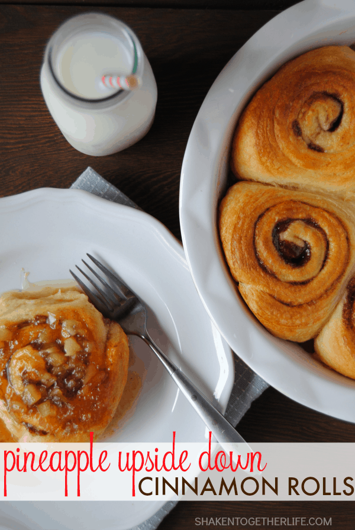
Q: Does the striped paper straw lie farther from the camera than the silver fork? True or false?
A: false
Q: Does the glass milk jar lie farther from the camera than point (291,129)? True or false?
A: true
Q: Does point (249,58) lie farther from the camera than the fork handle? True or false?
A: false
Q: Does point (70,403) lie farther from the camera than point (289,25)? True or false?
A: true
